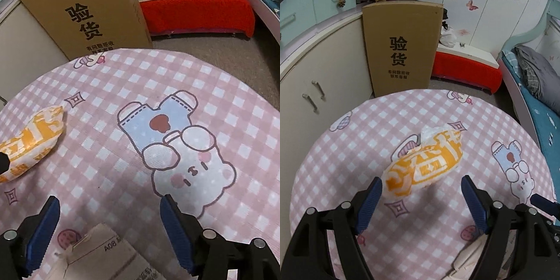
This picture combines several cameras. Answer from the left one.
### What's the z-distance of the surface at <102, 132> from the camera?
around 19.9 centimeters

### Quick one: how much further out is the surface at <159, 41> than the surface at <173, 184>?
around 106.7 centimeters

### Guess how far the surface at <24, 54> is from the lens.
around 64.3 centimeters

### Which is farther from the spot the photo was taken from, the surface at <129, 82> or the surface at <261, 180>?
the surface at <129, 82>

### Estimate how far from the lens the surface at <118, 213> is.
around 16.1 centimeters

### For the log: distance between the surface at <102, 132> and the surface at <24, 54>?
around 74.3 centimeters

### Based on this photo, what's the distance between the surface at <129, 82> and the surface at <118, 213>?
around 15.0 centimeters

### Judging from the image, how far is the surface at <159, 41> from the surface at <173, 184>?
around 131.5 centimeters

